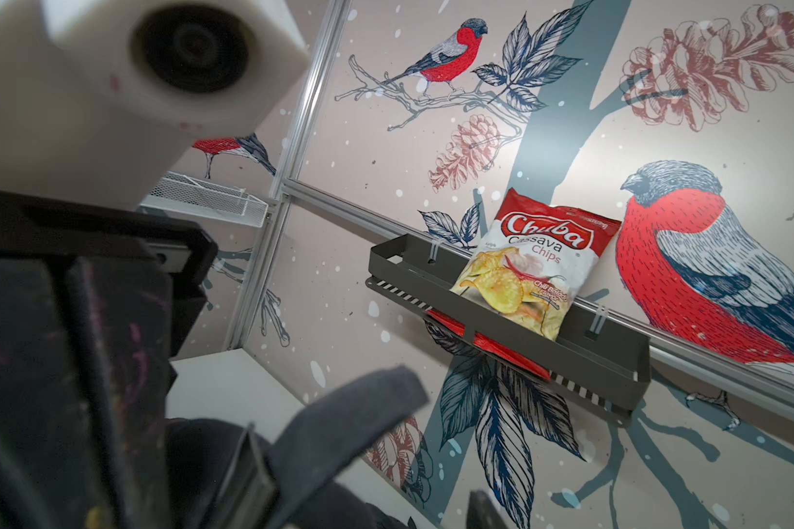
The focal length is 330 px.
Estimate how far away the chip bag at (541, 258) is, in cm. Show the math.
Physical size ≈ 15.9 cm
Edges: (489, 229), (583, 283)
Apparent size = √((583 − 489)² + (283 − 229)²) = 108 px
Distance = focal length × physical size / apparent size = 330 × 15.9 / 108 = 48.6 cm
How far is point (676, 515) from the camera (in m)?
0.46
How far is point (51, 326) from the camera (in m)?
0.06
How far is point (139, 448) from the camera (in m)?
0.07
